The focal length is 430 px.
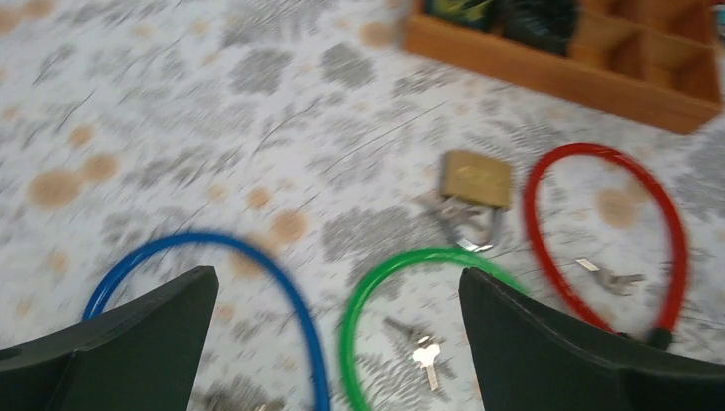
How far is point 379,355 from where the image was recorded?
348mm

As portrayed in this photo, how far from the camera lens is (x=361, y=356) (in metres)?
0.346

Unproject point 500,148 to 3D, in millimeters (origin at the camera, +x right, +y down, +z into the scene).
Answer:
(143, -59, 456)

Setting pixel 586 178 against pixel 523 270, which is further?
pixel 586 178

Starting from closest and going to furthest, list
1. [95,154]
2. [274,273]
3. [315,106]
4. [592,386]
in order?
[592,386], [274,273], [95,154], [315,106]

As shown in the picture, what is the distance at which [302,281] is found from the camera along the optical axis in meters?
0.362

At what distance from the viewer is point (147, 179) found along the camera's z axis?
375 millimetres

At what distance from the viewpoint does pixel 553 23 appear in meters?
0.470

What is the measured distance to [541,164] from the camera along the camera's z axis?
1.470 feet

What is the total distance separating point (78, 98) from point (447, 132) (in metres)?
0.363

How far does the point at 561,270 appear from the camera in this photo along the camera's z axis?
0.410 m

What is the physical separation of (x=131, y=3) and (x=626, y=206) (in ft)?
1.852

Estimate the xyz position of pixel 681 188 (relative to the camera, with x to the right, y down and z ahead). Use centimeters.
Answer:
(34.6, -1.8, 47.6)

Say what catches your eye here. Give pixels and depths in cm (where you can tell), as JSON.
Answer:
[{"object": "blue cable", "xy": [198, 237]}, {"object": "spare keys", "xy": [421, 353], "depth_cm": 35.5}]

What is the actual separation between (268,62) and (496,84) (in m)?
0.252

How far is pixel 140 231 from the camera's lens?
0.355 meters

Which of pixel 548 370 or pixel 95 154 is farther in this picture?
pixel 95 154

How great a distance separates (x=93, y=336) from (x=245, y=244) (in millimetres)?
279
